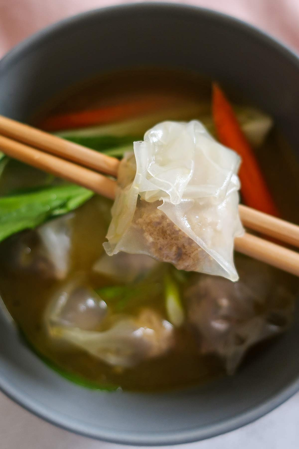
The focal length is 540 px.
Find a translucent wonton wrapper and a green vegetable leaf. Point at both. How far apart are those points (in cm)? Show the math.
Translucent wonton wrapper: at (179, 199), depth ~ 16.2 cm
Green vegetable leaf: at (173, 301), depth ~ 21.4 cm
Gap in the image plane ~ 3.8 cm
Depth gap = 21.4 - 16.2 = 5.2 cm
Total distance = sqrt(gap in the image plane**2 + depth gap**2) = sqrt(3.8**2 + 5.2**2) = 6.4 cm
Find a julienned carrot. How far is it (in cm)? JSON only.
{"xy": [103, 114], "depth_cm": 23.5}
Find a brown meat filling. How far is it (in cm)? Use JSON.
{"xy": [166, 237], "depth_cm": 16.8}
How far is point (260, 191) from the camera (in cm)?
22.2
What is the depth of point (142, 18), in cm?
20.0
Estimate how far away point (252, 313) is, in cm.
21.3
